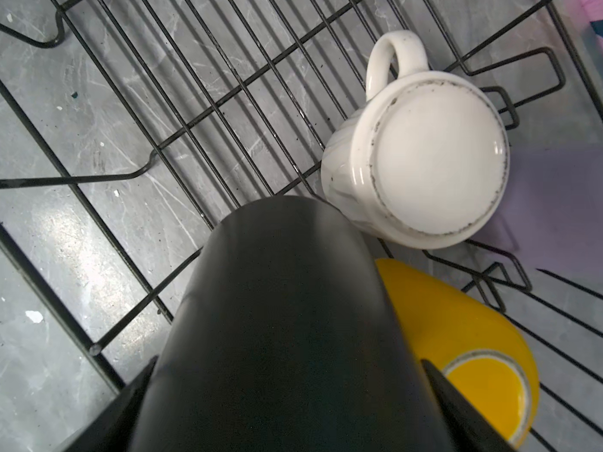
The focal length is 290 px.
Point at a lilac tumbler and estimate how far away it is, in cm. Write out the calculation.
Position in the image: (591, 212)
Opposite edges: (576, 144), (576, 273)
Size in pixels = 273 - 144 = 129 px
Actual size ≈ 7.2 cm
Depth = focal length · actual size / size in pixels = 290 · 7.2 / 129 = 16.2 cm
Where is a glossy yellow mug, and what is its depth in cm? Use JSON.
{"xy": [458, 332], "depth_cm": 13.3}
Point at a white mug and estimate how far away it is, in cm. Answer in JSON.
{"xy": [432, 162], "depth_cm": 14.0}
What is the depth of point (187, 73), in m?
0.23
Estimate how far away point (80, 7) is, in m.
0.22
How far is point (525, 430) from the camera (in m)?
0.13
